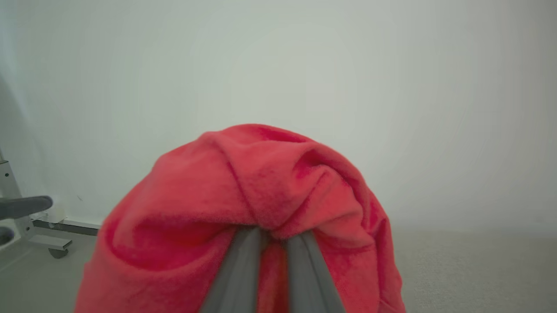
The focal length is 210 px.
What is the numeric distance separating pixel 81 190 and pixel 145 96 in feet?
1.651

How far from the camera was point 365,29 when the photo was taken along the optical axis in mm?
545

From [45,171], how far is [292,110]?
1009mm

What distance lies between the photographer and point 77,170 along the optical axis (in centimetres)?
79.6

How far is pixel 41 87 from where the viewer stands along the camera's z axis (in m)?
0.694

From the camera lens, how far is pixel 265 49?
59.0cm

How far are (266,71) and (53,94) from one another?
29.40 inches

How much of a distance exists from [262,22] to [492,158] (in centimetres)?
78.4

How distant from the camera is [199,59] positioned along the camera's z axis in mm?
616

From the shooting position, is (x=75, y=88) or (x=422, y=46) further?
(x=75, y=88)

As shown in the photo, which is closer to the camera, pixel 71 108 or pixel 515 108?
pixel 515 108

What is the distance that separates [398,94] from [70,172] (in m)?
1.185

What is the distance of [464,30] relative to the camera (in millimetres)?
514

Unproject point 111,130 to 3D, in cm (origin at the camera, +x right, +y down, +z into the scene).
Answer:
(-57.3, -14.8, 72.5)

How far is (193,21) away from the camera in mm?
582

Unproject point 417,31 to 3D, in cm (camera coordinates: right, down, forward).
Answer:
(36.0, -36.5, 53.0)

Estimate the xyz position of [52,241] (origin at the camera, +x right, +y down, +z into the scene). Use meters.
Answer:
(-0.841, 0.254, 0.755)

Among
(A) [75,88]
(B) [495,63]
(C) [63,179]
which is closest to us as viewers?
(B) [495,63]

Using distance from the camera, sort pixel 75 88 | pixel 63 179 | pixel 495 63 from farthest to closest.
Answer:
pixel 63 179 → pixel 75 88 → pixel 495 63

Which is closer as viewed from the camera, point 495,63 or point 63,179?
point 495,63

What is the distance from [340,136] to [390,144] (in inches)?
6.03

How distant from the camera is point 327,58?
1.905 ft

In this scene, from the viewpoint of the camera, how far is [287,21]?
56.0 cm
